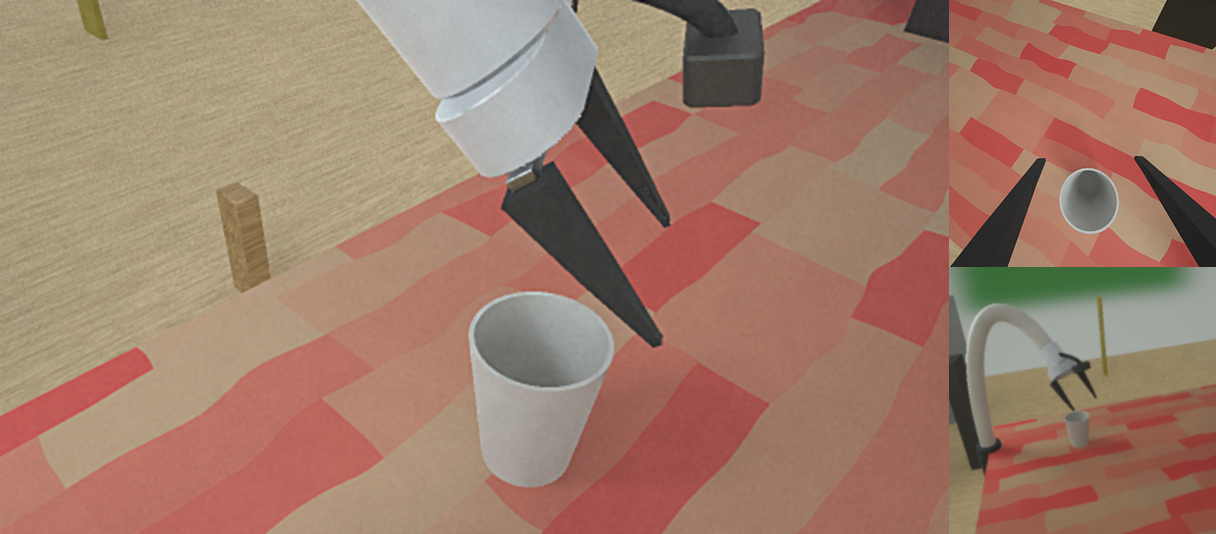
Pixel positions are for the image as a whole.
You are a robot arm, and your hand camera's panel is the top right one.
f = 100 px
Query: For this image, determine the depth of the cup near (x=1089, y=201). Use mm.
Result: 222 mm
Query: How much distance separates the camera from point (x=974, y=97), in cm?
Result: 33.1 cm
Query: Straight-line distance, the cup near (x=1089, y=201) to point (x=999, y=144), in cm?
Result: 28.1 cm
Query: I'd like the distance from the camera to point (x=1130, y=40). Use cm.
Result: 33.4 cm
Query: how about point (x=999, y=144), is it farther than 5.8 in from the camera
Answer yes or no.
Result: yes
